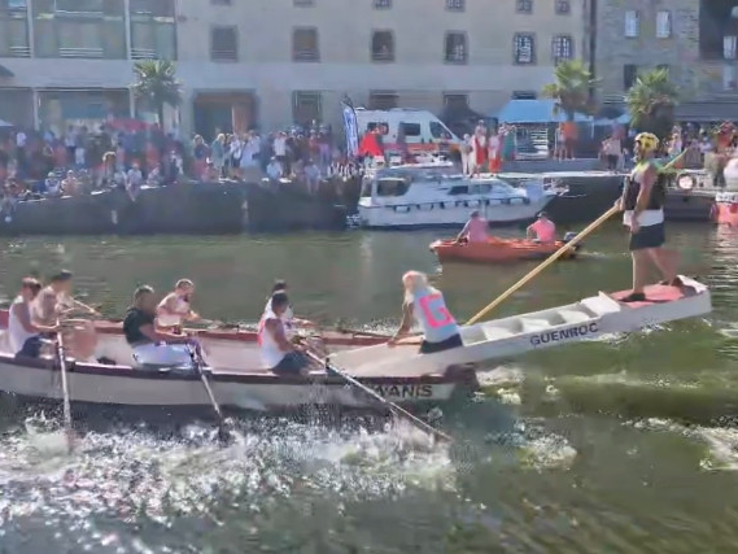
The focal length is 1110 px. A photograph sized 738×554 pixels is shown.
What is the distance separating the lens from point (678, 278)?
46.8 ft

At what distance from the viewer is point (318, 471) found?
1242 centimetres

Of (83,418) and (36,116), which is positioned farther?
(36,116)

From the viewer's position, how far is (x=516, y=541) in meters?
10.5

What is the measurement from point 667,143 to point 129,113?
73.2 ft

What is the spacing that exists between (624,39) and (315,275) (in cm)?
3334

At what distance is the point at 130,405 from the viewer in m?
14.3

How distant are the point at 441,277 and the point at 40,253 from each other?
1190 cm

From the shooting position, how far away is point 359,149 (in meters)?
41.3

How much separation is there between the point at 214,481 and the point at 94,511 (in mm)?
1374

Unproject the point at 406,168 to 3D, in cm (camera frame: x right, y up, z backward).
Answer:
(126, 364, -3708)

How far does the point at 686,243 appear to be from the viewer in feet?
107

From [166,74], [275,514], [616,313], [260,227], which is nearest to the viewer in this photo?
[275,514]

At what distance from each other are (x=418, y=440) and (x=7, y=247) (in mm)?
22316

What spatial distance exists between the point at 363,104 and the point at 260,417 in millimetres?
37989

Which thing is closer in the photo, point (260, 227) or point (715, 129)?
point (260, 227)

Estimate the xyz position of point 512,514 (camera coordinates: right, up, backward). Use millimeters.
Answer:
(1435, -2366, -11057)

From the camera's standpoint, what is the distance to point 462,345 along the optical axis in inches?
551

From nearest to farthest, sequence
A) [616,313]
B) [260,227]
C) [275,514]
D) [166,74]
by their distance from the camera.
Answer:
[275,514] < [616,313] < [260,227] < [166,74]

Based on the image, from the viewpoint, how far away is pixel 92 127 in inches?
1828

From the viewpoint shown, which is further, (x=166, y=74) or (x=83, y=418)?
(x=166, y=74)

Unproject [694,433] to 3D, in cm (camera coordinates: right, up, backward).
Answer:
(394, -190, -1340)

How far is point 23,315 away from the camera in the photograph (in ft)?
49.4
